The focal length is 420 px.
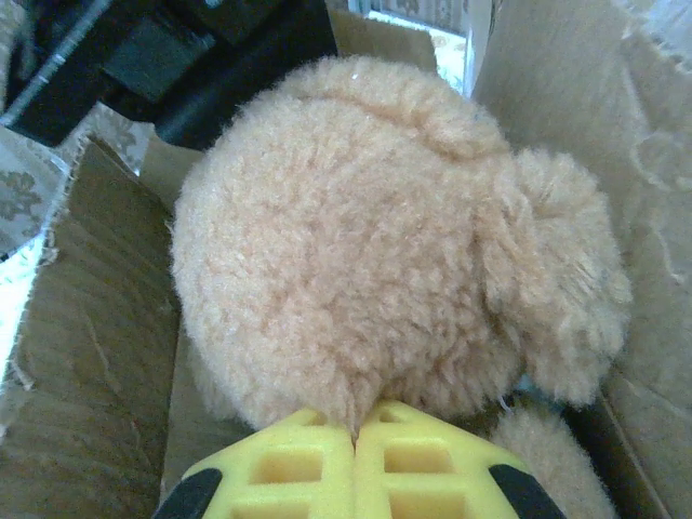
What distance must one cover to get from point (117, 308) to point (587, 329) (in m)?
0.136

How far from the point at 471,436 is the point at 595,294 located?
35 mm

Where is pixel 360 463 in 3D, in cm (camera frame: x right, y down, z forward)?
(0.2, 3.2, 6.5)

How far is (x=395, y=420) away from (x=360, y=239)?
1.37 inches

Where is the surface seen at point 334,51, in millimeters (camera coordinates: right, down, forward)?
(-4, -60, 121)

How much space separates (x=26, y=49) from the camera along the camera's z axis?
0.084m

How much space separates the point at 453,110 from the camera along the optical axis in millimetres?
85

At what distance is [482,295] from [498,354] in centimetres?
1.3

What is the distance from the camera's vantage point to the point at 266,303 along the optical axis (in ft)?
0.268

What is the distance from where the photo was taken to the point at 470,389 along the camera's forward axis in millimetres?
84

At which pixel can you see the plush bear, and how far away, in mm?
(368, 238), 78 mm

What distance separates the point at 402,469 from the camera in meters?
0.073

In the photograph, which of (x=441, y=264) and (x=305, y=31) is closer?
(x=441, y=264)

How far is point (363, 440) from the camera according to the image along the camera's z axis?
72 mm

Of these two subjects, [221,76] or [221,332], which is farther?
[221,76]

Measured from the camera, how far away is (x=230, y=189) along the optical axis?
88 millimetres

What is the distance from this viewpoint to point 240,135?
92 millimetres
